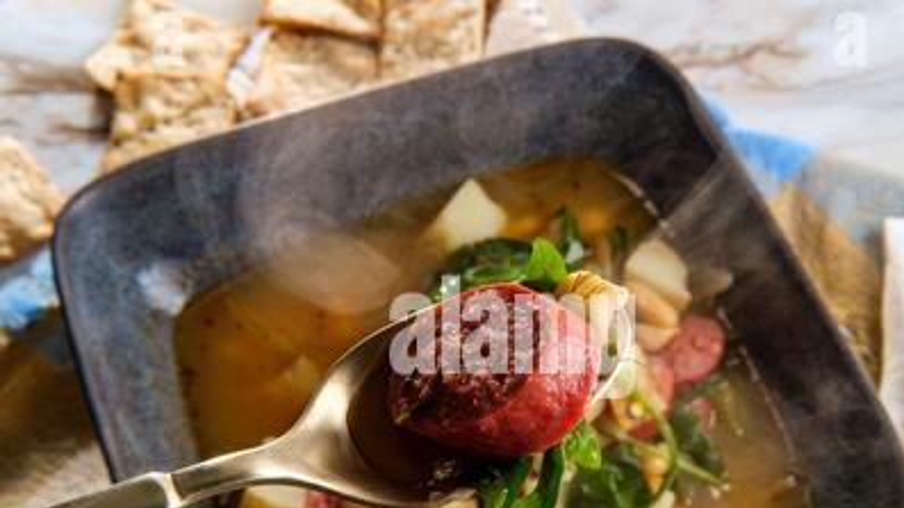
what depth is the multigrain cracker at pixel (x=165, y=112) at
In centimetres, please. About 39.9cm from the camera.
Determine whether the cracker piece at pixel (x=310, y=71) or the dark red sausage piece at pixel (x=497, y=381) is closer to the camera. The nearer one is the dark red sausage piece.
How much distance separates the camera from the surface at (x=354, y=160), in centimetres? Roughly 37.7cm.
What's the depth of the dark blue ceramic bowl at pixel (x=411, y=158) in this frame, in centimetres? I'd say 38.5cm.
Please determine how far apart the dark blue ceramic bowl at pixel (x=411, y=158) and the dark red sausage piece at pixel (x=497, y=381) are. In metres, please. I'd say 0.134m.
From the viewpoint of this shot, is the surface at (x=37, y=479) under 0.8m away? yes
